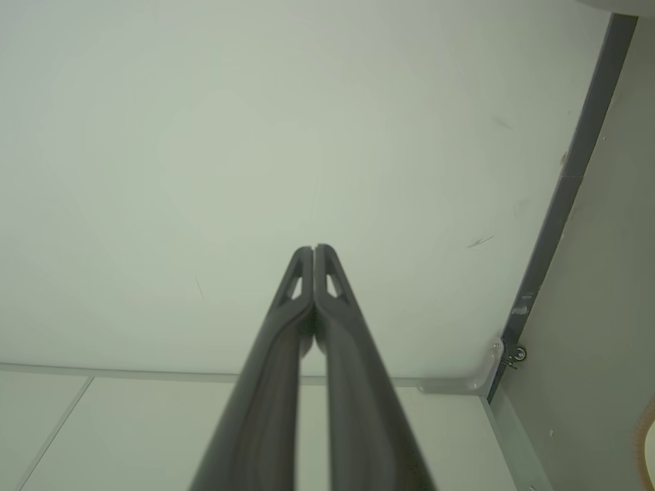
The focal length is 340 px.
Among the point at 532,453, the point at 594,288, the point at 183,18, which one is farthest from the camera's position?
the point at 532,453

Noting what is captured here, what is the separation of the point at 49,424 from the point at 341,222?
99.5 cm

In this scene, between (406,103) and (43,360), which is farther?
(43,360)

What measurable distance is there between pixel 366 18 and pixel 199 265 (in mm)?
645

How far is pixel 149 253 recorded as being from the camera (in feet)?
2.754

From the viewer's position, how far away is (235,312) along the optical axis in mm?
939

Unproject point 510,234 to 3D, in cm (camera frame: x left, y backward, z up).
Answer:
(-43.6, -84.9, 2.4)

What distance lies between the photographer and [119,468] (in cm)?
77.2

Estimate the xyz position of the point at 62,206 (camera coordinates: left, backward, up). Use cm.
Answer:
(63.5, -76.2, 9.7)

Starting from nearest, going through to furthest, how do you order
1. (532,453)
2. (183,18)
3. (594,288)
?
(183,18), (594,288), (532,453)

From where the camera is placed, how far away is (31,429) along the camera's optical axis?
82.5cm

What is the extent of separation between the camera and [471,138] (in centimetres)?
73.2

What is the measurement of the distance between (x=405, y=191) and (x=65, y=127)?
743mm

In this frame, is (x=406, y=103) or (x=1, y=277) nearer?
(x=406, y=103)

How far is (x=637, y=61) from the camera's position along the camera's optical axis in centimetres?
64.6

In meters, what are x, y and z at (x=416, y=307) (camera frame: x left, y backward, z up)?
(-0.249, -0.960, -0.173)

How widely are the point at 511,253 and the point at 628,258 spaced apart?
0.241 m

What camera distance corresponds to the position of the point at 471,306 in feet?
3.151

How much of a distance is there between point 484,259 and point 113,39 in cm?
93.1

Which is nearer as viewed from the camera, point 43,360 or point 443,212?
point 443,212

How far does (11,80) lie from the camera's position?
624 millimetres

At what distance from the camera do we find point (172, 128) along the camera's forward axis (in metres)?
0.693

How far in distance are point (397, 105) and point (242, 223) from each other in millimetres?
422
